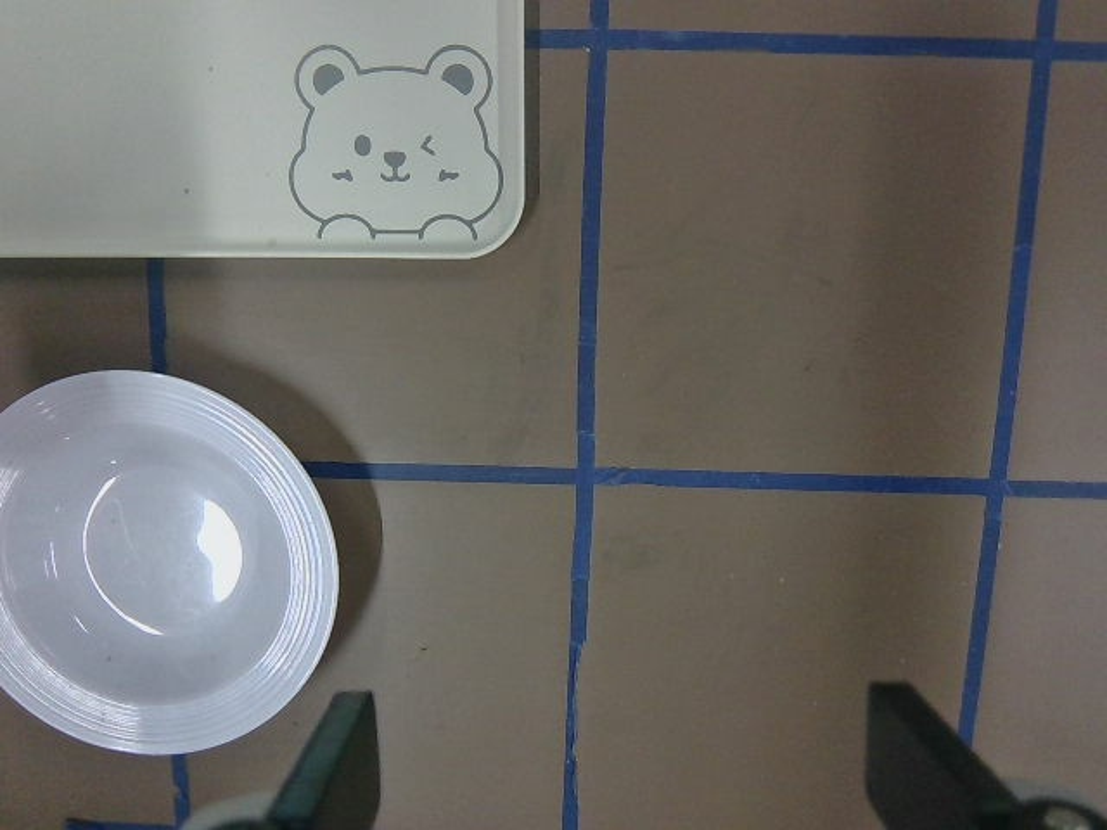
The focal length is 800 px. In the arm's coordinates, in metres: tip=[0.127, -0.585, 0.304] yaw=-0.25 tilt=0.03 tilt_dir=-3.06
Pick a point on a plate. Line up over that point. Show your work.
Plate: pixel (170, 562)
Spot straight below the gripper: (592, 461)
Error right in the image ≈ -0.252 m
Error up in the image ≈ -0.058 m
Image right, in the arm's axes = (cos(yaw), sin(yaw)) = (cos(-0.25), sin(-0.25)) = (0.969, -0.247)
Image up, in the arm's axes = (-sin(yaw), cos(yaw)) = (0.247, 0.969)
Move = error right × image right + error up × image up = -0.252 × (0.969, -0.247) + (-0.058) × (0.247, 0.969) = (-0.259, 0.006) m
Target = tip + move = (0.127, -0.585) + (-0.259, 0.006) = (-0.132, -0.579) m
Distance to move = √((-0.259)² + 0.006²) = 0.259 m
Lined up before the move (within 0.02 m)? 0.259 ≥ 0.02, so no
